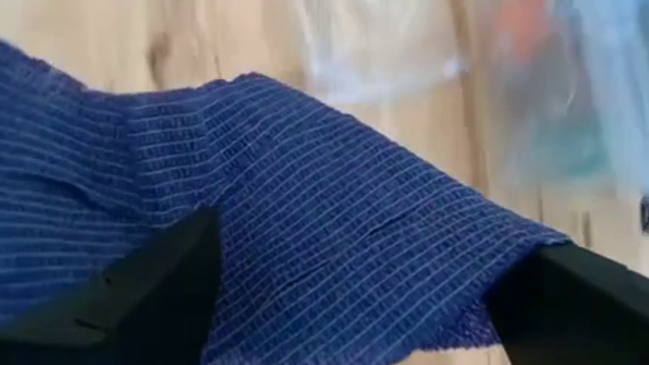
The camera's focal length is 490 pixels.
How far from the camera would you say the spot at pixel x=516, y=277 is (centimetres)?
9.1 centimetres, roughly.

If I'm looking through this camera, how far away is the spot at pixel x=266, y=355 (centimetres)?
It's about 10.1 centimetres away.

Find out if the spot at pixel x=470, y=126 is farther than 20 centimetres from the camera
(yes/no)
yes

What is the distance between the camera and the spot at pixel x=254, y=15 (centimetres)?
It's 36.6 centimetres away.

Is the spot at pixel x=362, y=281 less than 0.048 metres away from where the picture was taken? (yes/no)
no

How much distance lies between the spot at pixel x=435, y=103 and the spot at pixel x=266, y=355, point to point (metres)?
Roughly 0.322 metres.

